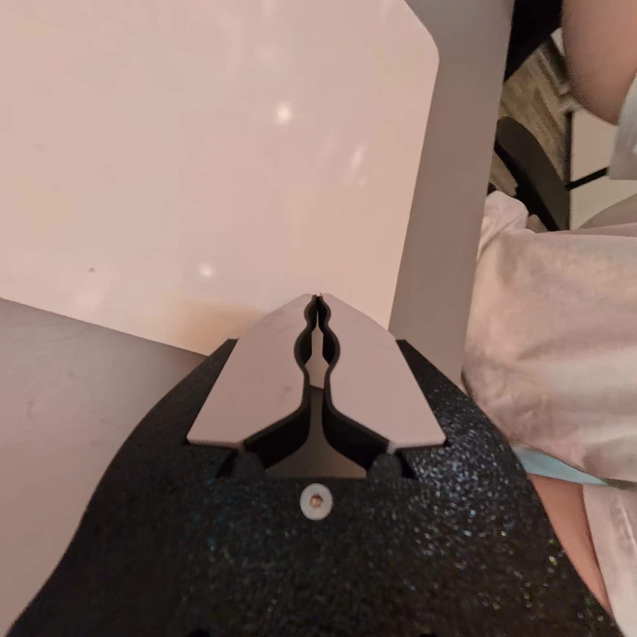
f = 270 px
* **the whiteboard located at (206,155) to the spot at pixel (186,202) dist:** 1.1 inches
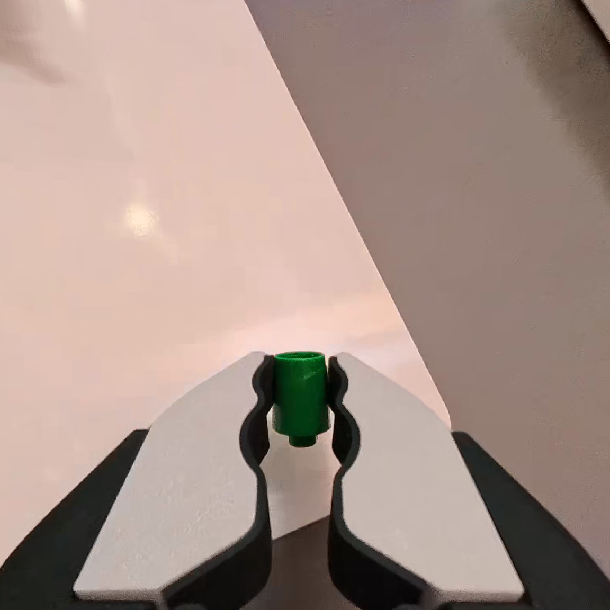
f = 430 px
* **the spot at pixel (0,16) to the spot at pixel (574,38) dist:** 13.1 inches
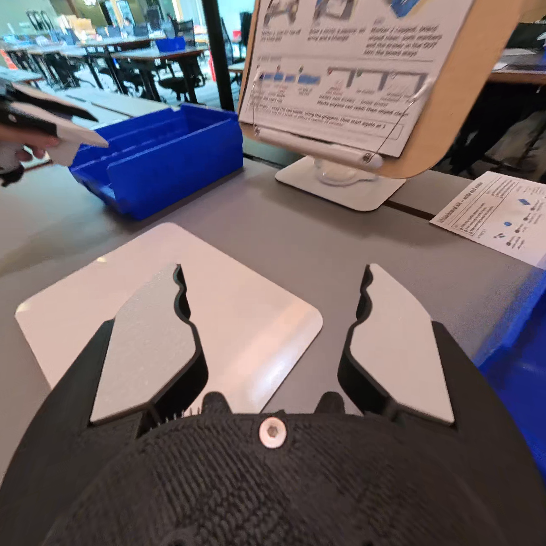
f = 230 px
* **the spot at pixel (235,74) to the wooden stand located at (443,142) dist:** 228.4 inches
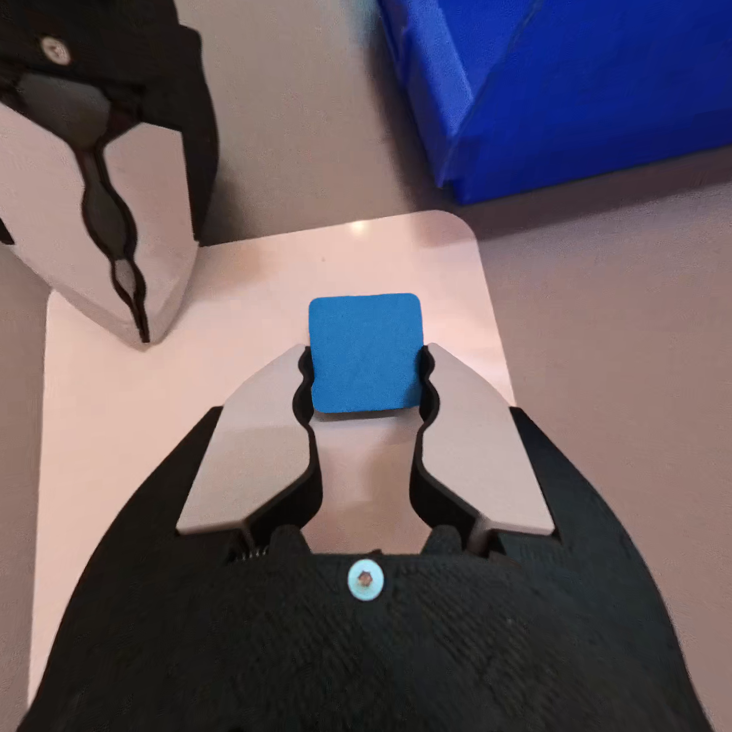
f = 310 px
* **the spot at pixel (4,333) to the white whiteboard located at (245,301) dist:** 5.1 inches
